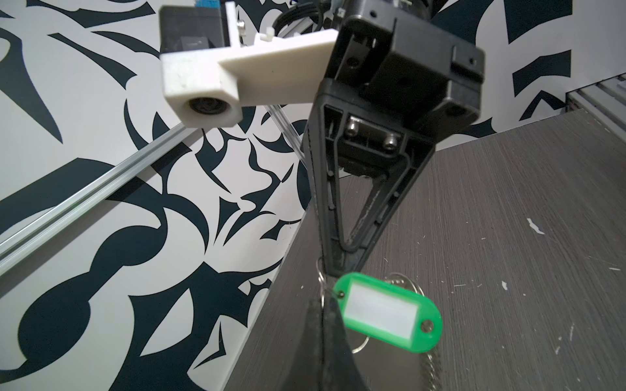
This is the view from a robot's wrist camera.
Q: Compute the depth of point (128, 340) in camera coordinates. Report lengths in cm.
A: 38.2 cm from the camera.
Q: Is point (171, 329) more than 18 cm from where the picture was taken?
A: Yes.
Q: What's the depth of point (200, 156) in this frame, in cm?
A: Estimated at 54.8 cm.
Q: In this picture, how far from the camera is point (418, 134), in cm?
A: Close to 11.2 cm.
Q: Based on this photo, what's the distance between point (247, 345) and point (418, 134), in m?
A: Around 0.565 m.
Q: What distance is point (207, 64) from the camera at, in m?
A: It's roughly 0.098 m from the lens.
